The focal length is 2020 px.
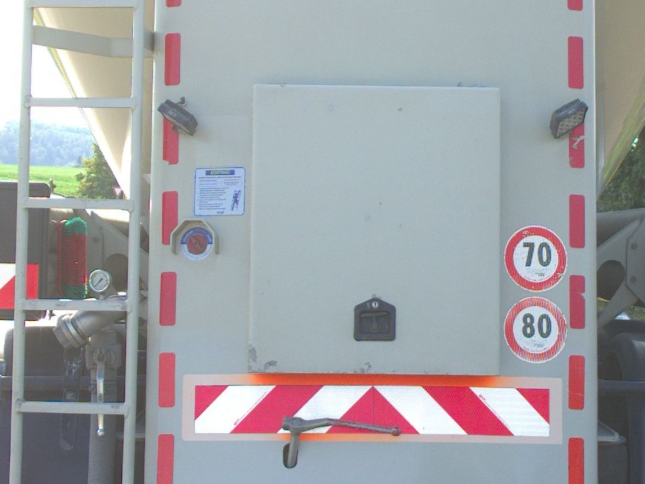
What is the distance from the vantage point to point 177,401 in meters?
5.94

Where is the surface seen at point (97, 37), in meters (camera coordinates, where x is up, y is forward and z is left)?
(0.68, 6.82, 0.76)

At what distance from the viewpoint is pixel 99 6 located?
6666 millimetres

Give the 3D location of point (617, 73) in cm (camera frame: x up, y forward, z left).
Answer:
(56, 676, -99)

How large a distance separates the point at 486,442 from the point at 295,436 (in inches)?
21.8

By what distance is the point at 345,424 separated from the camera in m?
5.86

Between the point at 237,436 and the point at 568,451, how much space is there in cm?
99

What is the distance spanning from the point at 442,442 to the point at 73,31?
6.11ft

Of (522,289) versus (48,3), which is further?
(48,3)

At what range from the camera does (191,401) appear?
19.8 ft

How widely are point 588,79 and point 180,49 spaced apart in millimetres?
1243

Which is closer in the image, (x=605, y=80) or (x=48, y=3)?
(x=605, y=80)

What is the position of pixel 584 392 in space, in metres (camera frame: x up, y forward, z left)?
(-0.44, 5.94, -0.77)

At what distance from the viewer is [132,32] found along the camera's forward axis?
660 centimetres

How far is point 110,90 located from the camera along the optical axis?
7067 mm

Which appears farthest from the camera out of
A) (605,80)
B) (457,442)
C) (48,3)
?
(48,3)

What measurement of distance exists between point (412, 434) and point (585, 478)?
531mm

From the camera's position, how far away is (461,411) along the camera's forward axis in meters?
5.87

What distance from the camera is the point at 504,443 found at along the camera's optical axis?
5.87 meters

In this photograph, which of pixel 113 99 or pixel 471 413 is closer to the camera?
pixel 471 413

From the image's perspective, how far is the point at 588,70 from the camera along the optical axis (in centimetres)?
610

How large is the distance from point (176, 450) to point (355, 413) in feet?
1.78

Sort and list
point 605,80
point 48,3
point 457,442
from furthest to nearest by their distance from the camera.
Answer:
point 48,3 > point 605,80 > point 457,442
